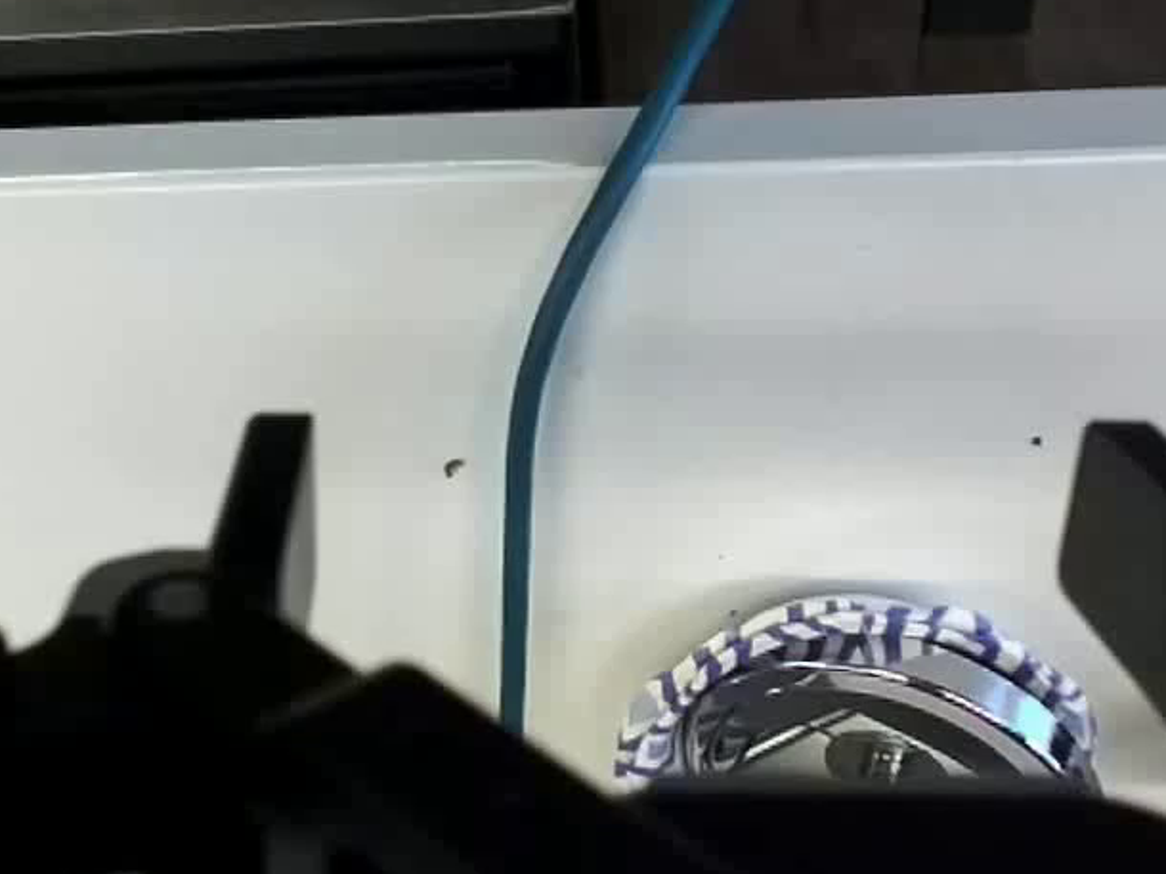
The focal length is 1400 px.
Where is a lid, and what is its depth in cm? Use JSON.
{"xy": [891, 716], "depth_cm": 41.6}
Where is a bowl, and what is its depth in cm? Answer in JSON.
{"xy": [853, 624], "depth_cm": 41.9}
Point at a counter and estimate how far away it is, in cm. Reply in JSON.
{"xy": [146, 341], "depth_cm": 42.9}
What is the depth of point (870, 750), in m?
0.428
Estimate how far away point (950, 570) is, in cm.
45.7
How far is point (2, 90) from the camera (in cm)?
45.9
